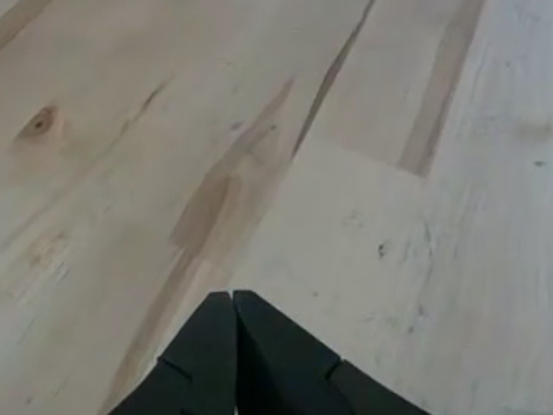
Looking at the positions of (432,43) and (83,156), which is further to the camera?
(432,43)

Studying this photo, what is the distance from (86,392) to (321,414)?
94 mm

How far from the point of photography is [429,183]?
0.196 metres

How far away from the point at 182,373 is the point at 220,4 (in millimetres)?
196

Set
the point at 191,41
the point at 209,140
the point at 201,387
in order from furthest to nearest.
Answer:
the point at 191,41 > the point at 209,140 > the point at 201,387

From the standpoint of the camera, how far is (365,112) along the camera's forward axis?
210 millimetres

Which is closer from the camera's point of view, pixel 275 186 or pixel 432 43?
pixel 275 186

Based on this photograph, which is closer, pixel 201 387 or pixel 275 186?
pixel 201 387

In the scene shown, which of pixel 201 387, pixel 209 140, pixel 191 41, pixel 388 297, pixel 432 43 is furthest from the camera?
pixel 432 43

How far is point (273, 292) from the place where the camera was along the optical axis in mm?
162

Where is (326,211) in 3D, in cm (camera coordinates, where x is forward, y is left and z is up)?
(18.2, -1.5, -0.1)

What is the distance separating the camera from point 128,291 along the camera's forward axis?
153 mm

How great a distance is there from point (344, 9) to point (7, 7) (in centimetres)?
14.2

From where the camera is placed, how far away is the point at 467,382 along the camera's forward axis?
0.158 m

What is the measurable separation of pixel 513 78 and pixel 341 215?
0.104 metres

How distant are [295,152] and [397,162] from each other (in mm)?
35

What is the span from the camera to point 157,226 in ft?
0.546

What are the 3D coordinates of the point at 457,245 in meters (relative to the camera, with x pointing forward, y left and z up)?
(0.184, -0.056, -0.012)

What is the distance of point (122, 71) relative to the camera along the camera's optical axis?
0.201m

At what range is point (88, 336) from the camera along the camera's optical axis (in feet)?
0.470

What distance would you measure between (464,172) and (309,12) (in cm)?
9.5

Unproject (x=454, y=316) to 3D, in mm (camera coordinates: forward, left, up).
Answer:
(169, -51, -32)

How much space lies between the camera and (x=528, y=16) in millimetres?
261
